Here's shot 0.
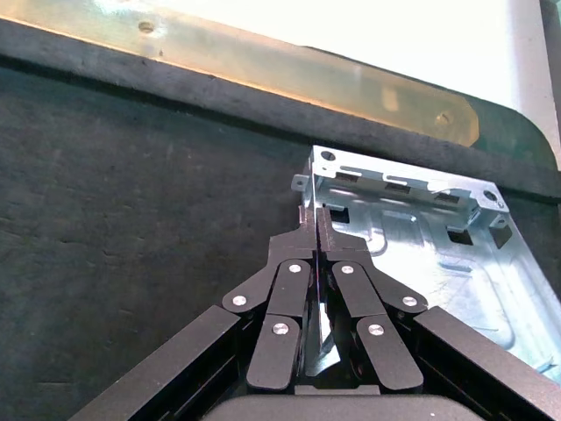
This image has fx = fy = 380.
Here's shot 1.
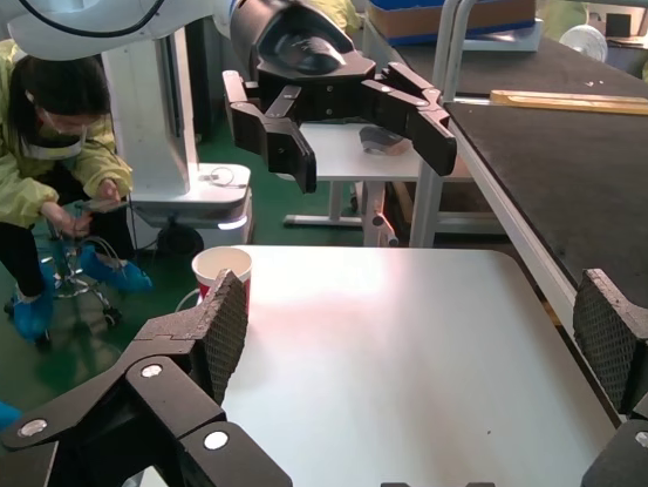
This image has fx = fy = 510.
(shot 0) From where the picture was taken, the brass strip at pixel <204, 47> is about 22.5 cm away.
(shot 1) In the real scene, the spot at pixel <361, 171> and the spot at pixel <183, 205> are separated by 106.5 cm, point to point.
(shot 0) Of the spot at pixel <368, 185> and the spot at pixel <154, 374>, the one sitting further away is the spot at pixel <368, 185>.
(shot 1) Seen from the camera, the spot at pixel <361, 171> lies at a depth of 140.3 cm.
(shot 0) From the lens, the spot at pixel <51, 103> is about 19.1 cm away.
